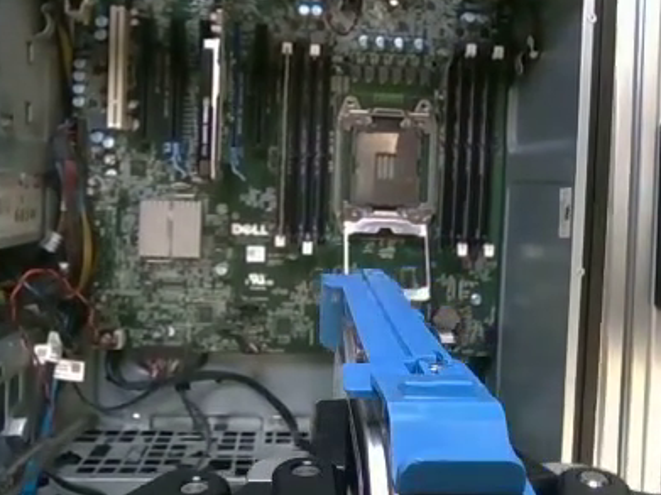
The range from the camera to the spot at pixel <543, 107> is 437 mm.
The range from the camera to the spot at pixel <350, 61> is 485 mm.
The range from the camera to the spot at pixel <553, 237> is 406 mm.
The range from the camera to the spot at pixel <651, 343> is 549 mm.
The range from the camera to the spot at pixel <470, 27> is 488 mm.
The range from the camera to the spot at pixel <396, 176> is 495 mm.
